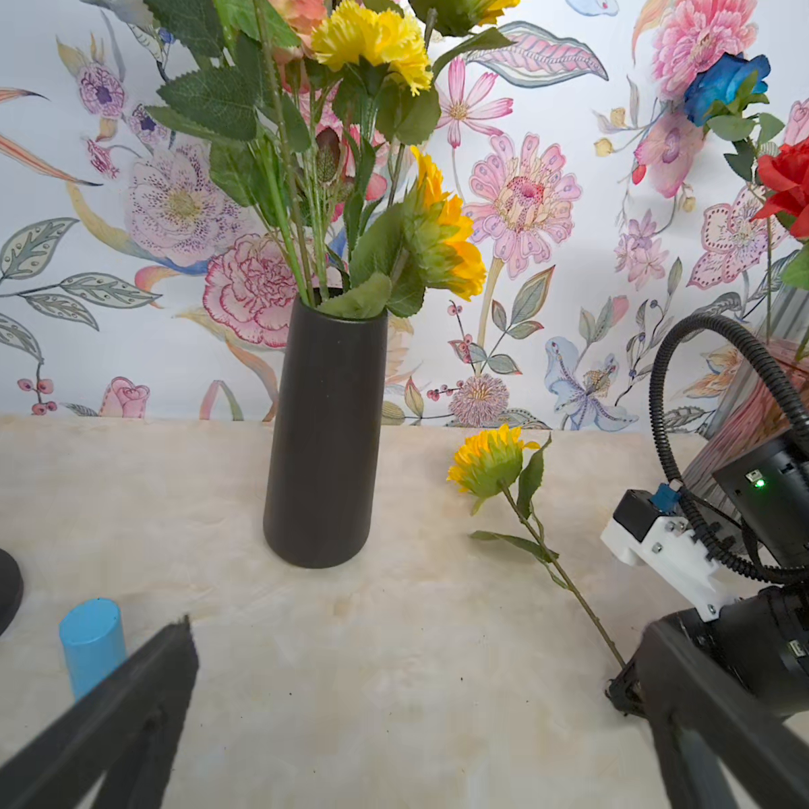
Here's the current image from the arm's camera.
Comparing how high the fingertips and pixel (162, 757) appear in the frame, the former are higher.
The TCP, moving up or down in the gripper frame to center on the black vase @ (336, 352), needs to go 0.03 meters down.
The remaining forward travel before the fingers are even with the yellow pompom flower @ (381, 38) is 0.26 meters.
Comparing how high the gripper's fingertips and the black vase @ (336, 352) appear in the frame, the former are lower.
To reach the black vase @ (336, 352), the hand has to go left.
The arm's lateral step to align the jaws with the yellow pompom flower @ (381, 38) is 0.02 meters to the left.
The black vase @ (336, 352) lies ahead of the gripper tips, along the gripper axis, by 0.23 meters.
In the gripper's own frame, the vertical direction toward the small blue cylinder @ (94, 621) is down.
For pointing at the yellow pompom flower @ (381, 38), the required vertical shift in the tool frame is up.
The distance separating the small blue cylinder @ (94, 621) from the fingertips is 0.26 meters.
